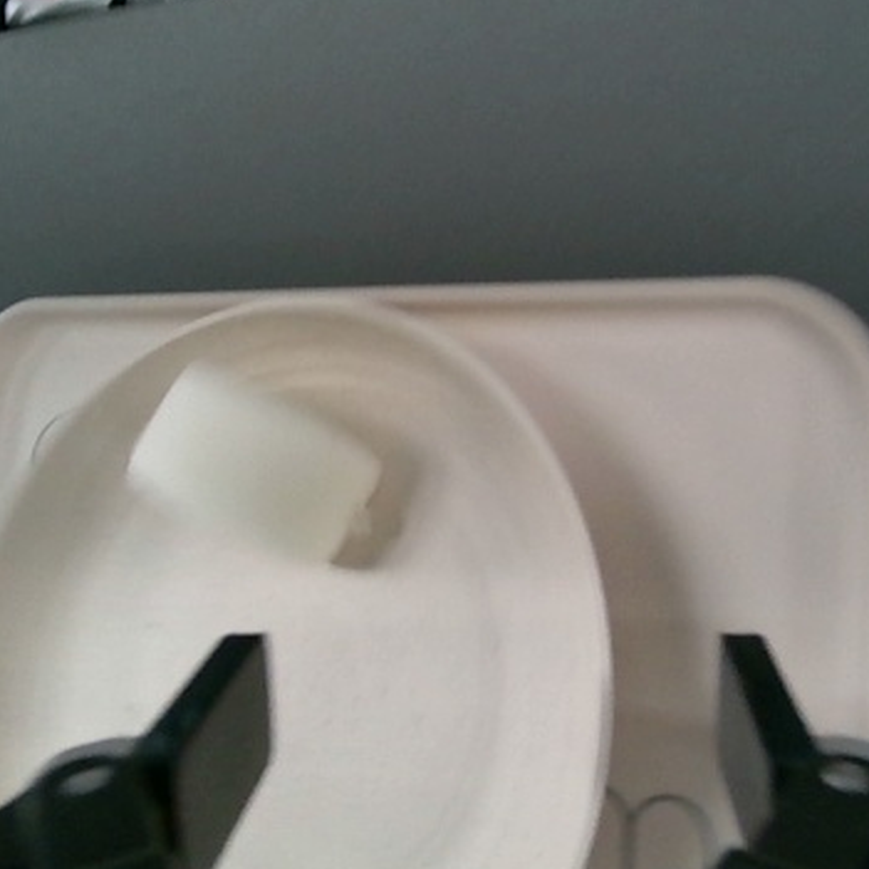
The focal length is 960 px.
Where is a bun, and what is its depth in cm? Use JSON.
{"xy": [256, 469], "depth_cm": 28.0}
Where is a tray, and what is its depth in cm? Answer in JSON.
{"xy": [731, 417], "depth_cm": 24.2}
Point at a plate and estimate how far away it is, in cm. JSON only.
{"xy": [112, 612], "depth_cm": 29.9}
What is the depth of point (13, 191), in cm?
36.3
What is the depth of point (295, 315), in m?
0.30
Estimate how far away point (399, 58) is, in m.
0.31
